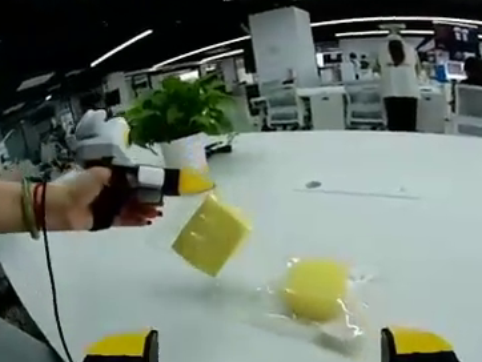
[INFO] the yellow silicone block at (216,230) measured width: 68 mm
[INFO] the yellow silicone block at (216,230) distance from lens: 343 mm
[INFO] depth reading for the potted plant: 748 mm
